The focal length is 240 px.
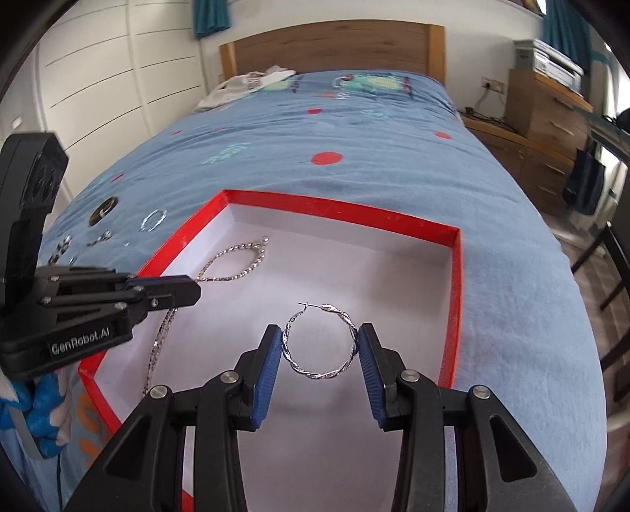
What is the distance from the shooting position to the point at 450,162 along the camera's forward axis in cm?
30.5

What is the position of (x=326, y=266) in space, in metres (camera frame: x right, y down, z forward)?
(0.004, -0.001, 0.173)

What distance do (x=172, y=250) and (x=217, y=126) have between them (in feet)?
1.98

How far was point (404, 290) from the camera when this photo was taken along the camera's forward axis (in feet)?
0.49

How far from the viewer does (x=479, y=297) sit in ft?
0.45

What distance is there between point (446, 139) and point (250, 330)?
0.51m

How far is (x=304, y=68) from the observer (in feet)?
3.90

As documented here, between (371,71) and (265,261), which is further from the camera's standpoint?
(371,71)

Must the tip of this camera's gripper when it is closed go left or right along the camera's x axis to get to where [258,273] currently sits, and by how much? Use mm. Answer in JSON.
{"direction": "left", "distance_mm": 47}

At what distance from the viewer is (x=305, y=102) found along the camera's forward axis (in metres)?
0.70

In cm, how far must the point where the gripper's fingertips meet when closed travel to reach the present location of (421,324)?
5.7

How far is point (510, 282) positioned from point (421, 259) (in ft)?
0.26

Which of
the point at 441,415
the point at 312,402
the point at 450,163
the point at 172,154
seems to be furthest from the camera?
the point at 172,154

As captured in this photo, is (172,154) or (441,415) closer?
(441,415)

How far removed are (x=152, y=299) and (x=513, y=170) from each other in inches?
61.68

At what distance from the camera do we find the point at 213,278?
17.5 cm

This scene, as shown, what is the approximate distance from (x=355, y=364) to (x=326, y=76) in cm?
132.6

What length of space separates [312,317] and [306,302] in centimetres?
1.3

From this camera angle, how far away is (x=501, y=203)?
22.5 cm

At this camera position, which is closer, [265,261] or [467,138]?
[265,261]

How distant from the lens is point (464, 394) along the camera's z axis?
2.62 inches

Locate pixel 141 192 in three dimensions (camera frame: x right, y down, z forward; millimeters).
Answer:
(-303, -127, 312)

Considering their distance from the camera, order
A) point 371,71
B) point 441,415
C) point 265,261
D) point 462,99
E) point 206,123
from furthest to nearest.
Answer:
1. point 462,99
2. point 371,71
3. point 206,123
4. point 265,261
5. point 441,415

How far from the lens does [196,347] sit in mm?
136

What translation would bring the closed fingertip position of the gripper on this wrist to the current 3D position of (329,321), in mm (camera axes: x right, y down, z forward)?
(4, -5, 12)

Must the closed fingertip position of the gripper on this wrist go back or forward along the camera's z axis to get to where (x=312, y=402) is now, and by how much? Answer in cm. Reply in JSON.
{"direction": "back", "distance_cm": 2.1}

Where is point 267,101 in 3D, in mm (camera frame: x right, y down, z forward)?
(-223, -691, 817)
